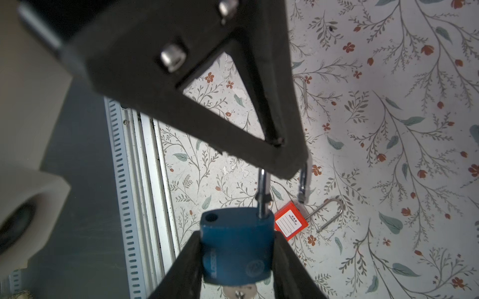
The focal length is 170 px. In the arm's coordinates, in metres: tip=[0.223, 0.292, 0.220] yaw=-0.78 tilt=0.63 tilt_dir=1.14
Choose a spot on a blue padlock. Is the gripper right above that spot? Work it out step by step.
Blue padlock: at (238, 253)
Spot straight below the gripper: (236, 240)
Gap right in the image ≈ 0.004 m
Gap up in the image ≈ -0.002 m
Image right, in the arm's axes = (cos(yaw), sin(yaw)) = (cos(-0.78), sin(-0.78)) = (0.711, -0.703)
Image up, in the arm's axes = (-sin(yaw), cos(yaw)) = (0.703, 0.711)
Move = gap right × image right + gap up × image up = 0.004 × (0.711, -0.703) + (-0.002) × (0.703, 0.711) = (0.001, -0.004) m
New position = tip + move = (0.223, 0.292) + (0.001, -0.004) = (0.224, 0.288) m
Distance to move = √(0.001² + (-0.004)²) = 0.004 m
Lined up (within 0.02 m)? 0.004 < 0.02, so yes
